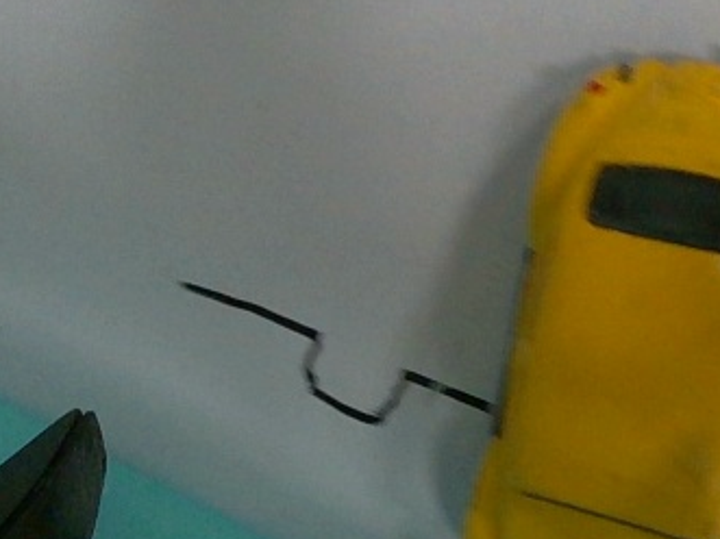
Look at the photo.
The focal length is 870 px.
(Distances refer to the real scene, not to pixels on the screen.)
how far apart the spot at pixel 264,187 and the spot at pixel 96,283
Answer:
5.1 cm
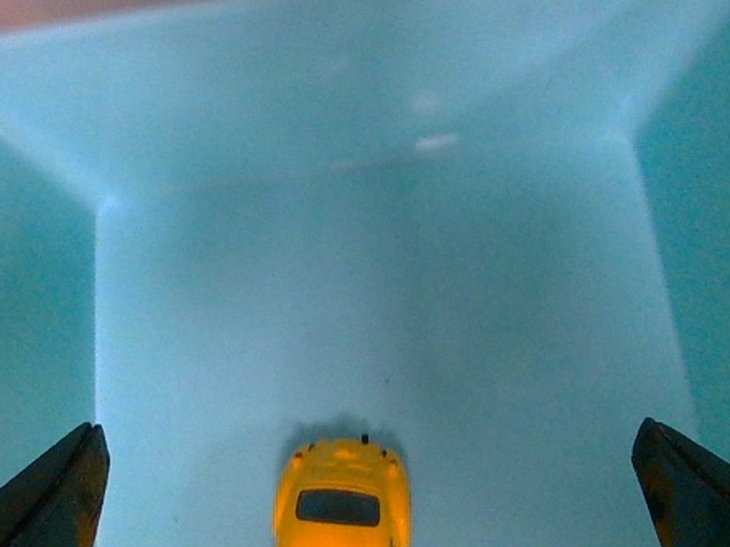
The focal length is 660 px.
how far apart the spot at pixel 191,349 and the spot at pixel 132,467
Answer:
5.0 cm
